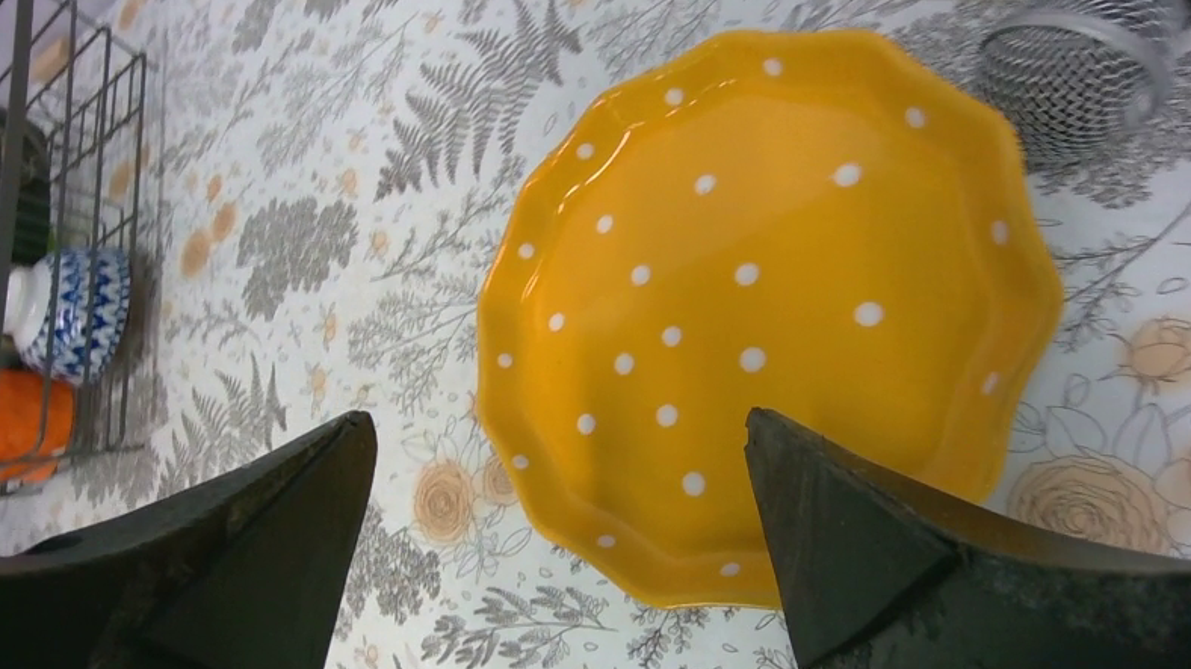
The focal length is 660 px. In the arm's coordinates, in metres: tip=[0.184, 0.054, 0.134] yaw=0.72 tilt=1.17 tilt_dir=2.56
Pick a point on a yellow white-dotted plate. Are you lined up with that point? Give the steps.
Yellow white-dotted plate: at (771, 252)
Spot straight below the gripper: (698, 441)
Error right in the image ≈ 0.029 m
Error up in the image ≈ 0.061 m
Image right, in the arm's axes = (cos(yaw), sin(yaw)) = (cos(0.72), sin(0.72)) = (0.752, 0.659)
Image up, in the arm's axes = (-sin(yaw), cos(yaw)) = (-0.659, 0.752)
Move = error right * image right + error up * image up = 0.029 * (0.752, 0.659) + 0.061 * (-0.659, 0.752) = (-0.018, 0.065) m
New position = tip + move = (0.184, 0.054) + (-0.018, 0.065) = (0.166, 0.119) m
Distance to move = sqrt((-0.018)^2 + 0.065^2) = 0.067 m
Lined up (within 0.02 m)? 0.067 >= 0.02, so no
